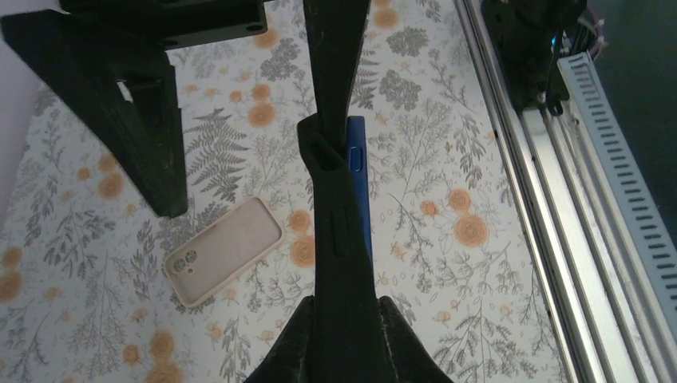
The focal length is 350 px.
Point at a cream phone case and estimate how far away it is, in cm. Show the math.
Location: (224, 250)
Edge pixels: (174, 287), (271, 215)
Apparent size = √((271 − 174)² + (287 − 215)²) = 121 px
Physical size ≈ 15.1 cm
Distance from the camera = focal length × physical size ÷ apparent size = 350 × 15.1 ÷ 121 = 43.7 cm
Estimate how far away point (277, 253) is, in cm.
43.4
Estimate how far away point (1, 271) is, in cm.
46.7
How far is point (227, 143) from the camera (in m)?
0.499
